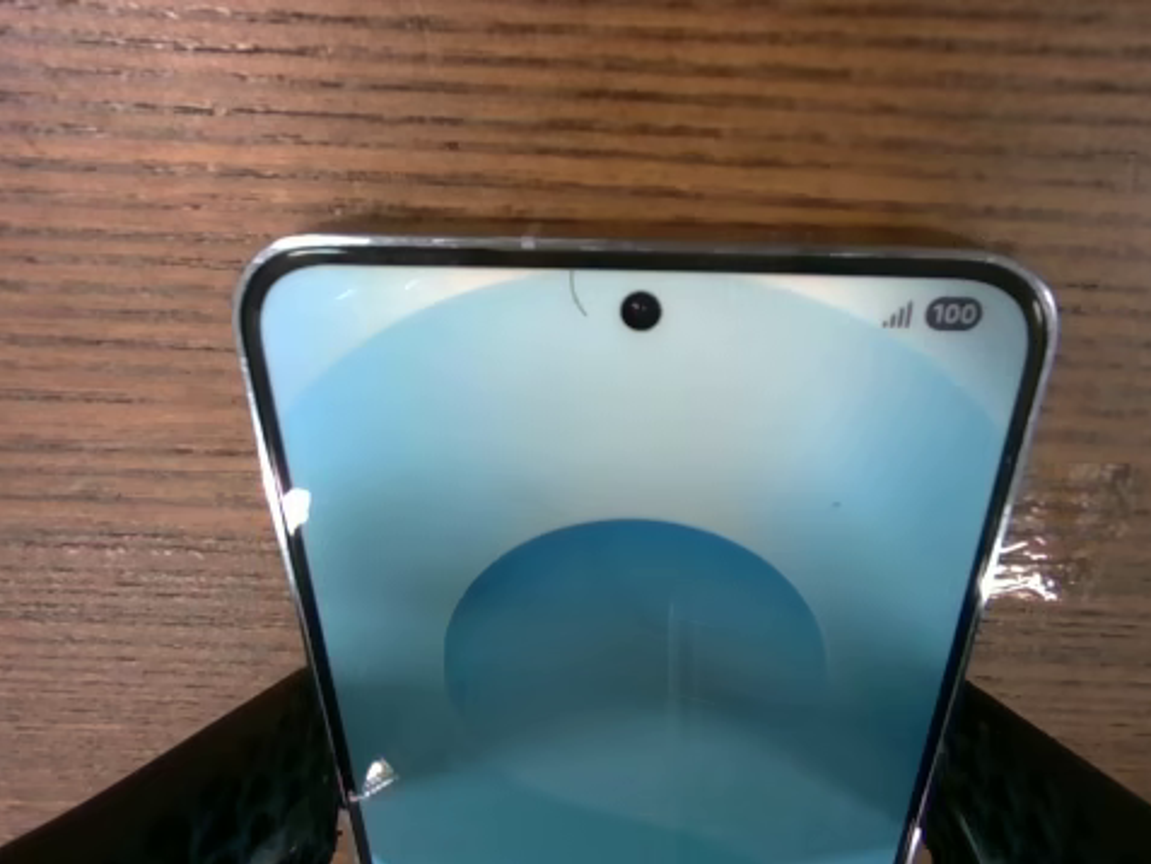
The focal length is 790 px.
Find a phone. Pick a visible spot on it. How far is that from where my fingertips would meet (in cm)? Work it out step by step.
Where the fingertips would meet: pixel (631, 713), depth: about 9.5 cm
Phone: pixel (640, 457), depth: about 6.9 cm
Ahead = object depth - fingertip depth = 6.9 - 9.5 = -2.6 cm
Right of the fingertips: about 0.1 cm
Down from the fingertips: about -3.2 cm
Total distance = sqrt(ahead^2 + right^2 + down^2) = sqrt((-2.6)^2 + 0.1^2 + (-3.2)^2) = 4.1 cm
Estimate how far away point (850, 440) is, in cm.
6.8
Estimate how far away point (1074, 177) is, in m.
0.069
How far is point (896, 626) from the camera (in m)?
0.078
